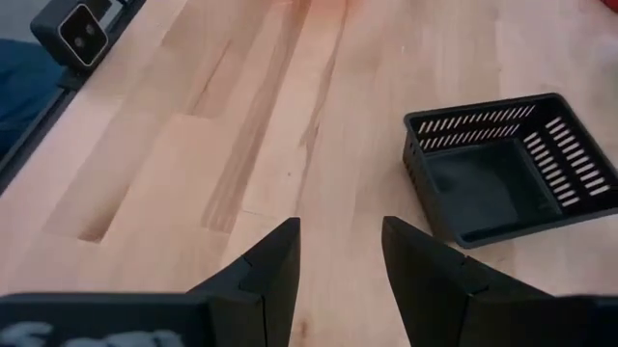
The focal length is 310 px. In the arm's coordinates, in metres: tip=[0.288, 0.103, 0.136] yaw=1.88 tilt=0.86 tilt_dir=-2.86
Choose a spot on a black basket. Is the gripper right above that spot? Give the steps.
Black basket: at (512, 170)
Spot straight below the gripper: (317, 289)
Offset right in the picture ≈ 0.184 m
Offset up in the picture ≈ 0.109 m
Picture right, in the arm's axes = (cos(yaw), sin(yaw)) = (cos(1.88), sin(1.88)) = (-0.304, 0.953)
Picture up, in the arm's axes = (-sin(yaw), cos(yaw)) = (-0.953, -0.304)
Move = offset right × picture right + offset up × picture up = 0.184 × (-0.304, 0.953) + 0.109 × (-0.953, -0.304) = (-0.160, 0.142) m
Goal = tip + move = (0.288, 0.103) + (-0.160, 0.142) = (0.128, 0.245) m
Distance to move = √((-0.160)² + 0.142²) = 0.214 m
Lined up (within 0.02 m)? 0.214 ≥ 0.02, so no
